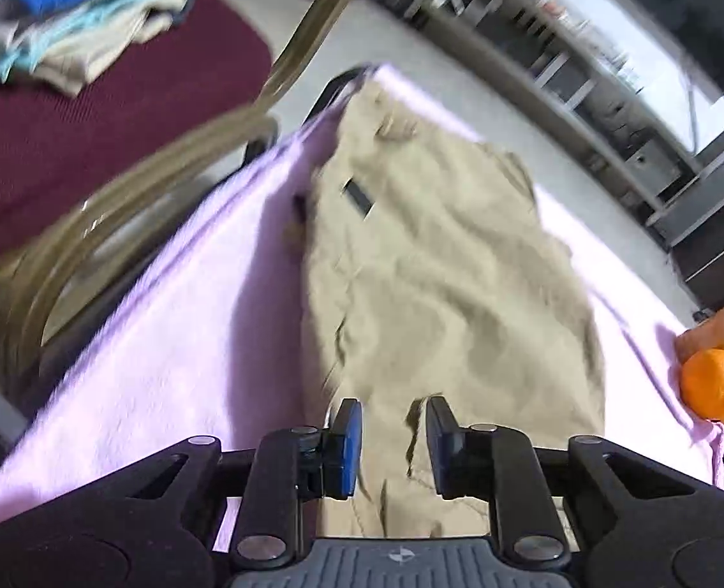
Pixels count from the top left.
(1) From the camera, how far is the maroon chair at (x=49, y=152) (centimetres)? Reply in plain English. It may not be in the frame, in which case answer "can't see it".
Solution: 19.0 cm.
(2) Find the depth of pixel (x=372, y=518). Report lengths in centimetres. Reply in plain English.
Solution: I'd estimate 21.3 cm.
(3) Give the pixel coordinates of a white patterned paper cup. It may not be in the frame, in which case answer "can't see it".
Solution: can't see it
(4) Which one is more distant from the lens: pixel (x=161, y=296) or pixel (x=346, y=204)? Reply in plain English.
Solution: I think pixel (x=346, y=204).
(5) Where in the image can you see any table? It may not be in the frame, in which case answer "can't see it".
Solution: (x=157, y=357)
